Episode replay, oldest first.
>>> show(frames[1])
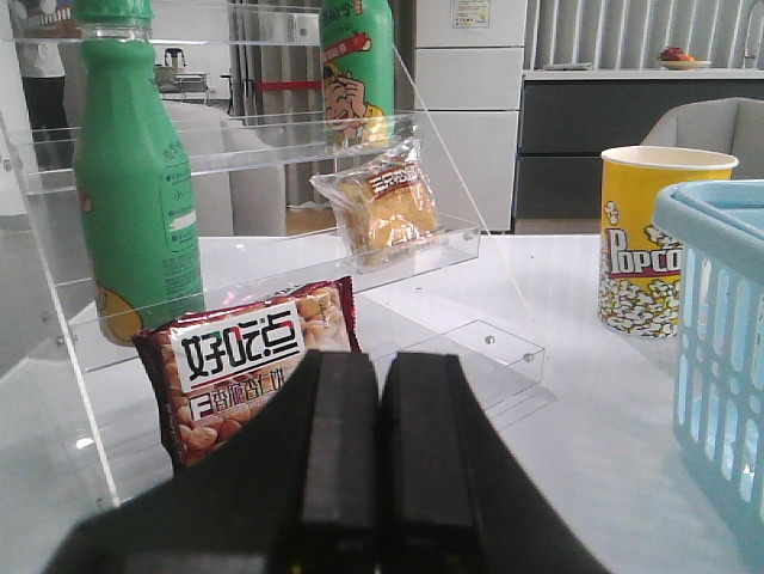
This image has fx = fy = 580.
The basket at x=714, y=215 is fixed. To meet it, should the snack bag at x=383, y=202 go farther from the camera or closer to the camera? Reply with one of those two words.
closer
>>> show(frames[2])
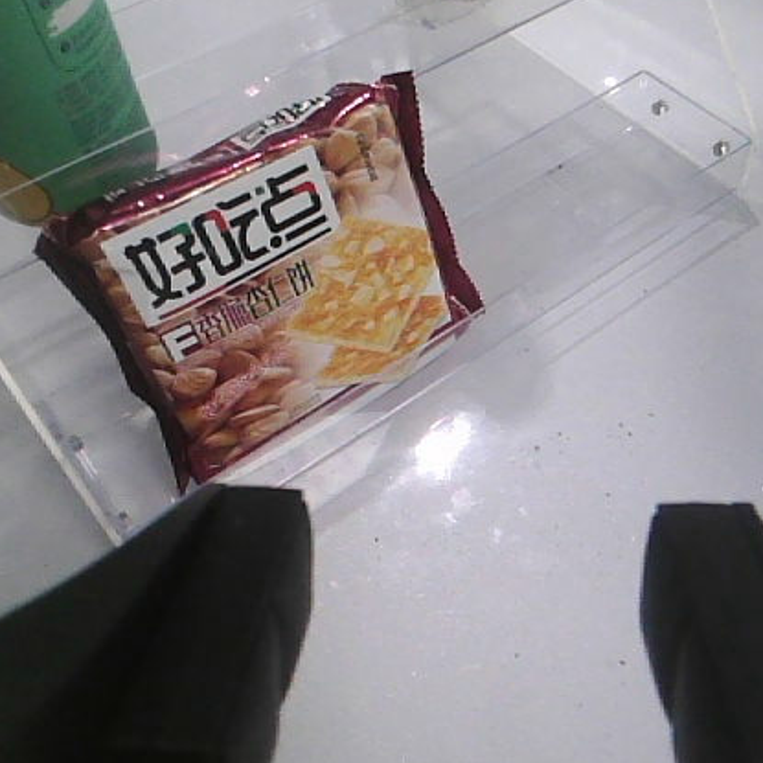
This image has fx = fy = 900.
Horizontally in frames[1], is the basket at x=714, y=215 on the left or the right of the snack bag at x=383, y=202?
right
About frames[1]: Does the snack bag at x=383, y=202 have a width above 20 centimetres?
nope
